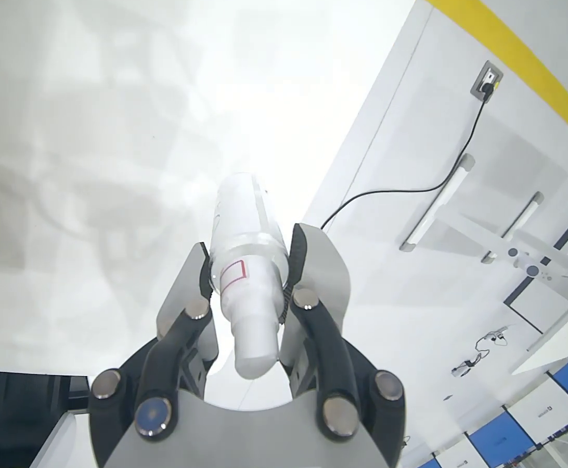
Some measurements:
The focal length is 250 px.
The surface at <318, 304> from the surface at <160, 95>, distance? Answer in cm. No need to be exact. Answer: 18 centimetres
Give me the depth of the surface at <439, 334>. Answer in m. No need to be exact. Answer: 1.89 metres
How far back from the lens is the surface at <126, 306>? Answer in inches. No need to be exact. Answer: 11 inches
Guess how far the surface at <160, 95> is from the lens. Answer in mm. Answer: 173 millimetres
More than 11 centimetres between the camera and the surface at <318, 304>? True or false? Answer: False
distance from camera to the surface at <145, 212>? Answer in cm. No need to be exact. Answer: 22 centimetres
